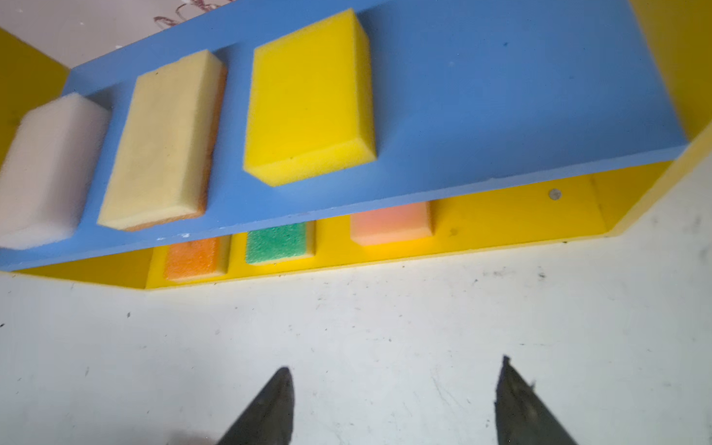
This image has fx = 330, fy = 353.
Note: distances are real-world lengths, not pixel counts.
Operator: How long would a straight line from the spot at pixel <105, 142> to the spot at pixel <710, 395> be? Roughly is fine.
Robot: 49 cm
Operator: How far does the camera sit from the spot at pixel <241, 345>? Roughly is fine.
Robot: 36 cm
Operator: Who's closer to the camera, the spot at pixel <105, 142> or the spot at pixel <576, 62>?
Robot: the spot at pixel <576, 62>
Operator: Please tell me the depth of the spot at pixel <518, 201> as seen from the camera. Roughly is fine.
Robot: 27 cm
Operator: Tell me which of the spot at pixel <710, 395> and the spot at pixel <96, 112> sits nearer to the lens.
Robot: the spot at pixel <710, 395>
